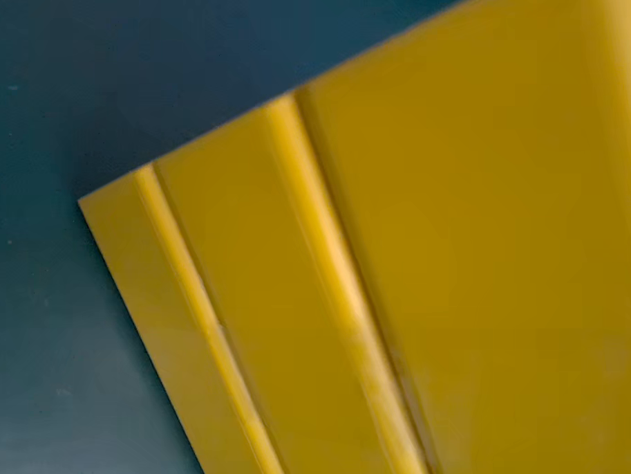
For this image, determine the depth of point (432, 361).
159 millimeters
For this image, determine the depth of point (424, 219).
143 millimeters
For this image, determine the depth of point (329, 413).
184 millimeters
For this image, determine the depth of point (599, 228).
124 millimeters
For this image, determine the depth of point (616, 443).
141 millimeters
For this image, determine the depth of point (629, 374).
133 millimeters
